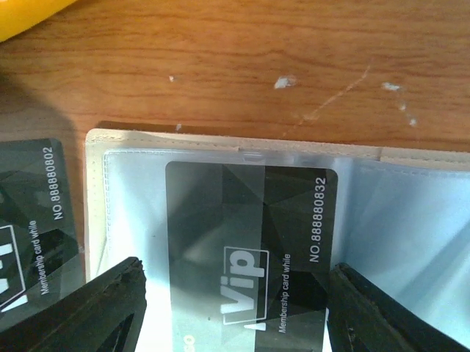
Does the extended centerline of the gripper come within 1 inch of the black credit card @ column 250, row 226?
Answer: Yes
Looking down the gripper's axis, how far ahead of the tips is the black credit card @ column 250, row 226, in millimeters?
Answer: 6 millimeters
